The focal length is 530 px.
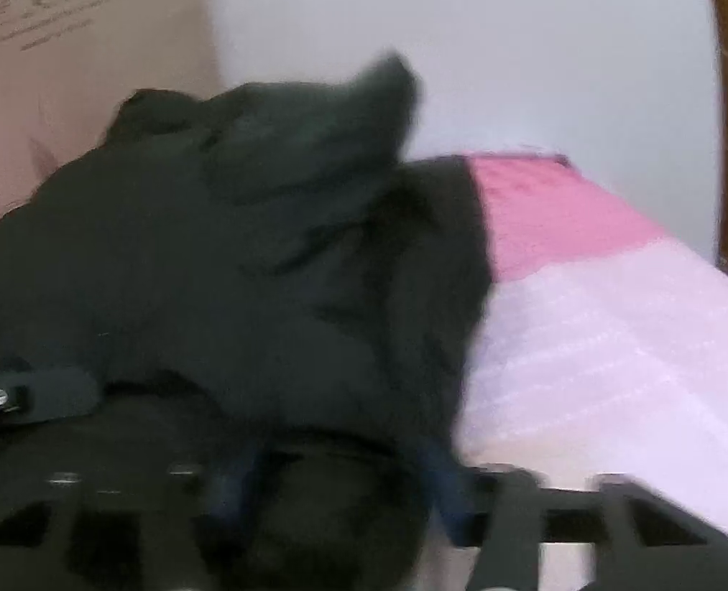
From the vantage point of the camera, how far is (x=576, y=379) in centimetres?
21.5

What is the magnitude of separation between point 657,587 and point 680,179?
0.638 metres

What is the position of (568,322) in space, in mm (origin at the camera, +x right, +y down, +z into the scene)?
(102, 12, 253)

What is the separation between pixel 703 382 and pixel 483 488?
0.543ft

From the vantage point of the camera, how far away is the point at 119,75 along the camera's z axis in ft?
1.398

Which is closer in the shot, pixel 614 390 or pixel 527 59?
pixel 614 390

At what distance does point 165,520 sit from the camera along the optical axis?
0.235ft

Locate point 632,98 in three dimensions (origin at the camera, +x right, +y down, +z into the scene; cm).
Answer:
(29.1, -21.7, 50.2)

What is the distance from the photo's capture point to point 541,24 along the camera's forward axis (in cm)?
45.9

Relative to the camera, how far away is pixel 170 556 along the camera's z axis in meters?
0.062

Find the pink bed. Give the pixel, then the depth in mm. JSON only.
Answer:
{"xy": [635, 342], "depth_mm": 229}

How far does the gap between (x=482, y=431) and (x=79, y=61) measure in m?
0.456

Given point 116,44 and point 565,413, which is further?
point 116,44

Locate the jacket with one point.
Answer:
(233,269)

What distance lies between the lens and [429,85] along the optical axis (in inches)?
19.32

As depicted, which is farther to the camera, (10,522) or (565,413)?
(565,413)

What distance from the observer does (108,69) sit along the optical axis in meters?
0.419

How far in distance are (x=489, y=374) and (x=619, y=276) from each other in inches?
4.49

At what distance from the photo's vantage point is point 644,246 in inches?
12.08
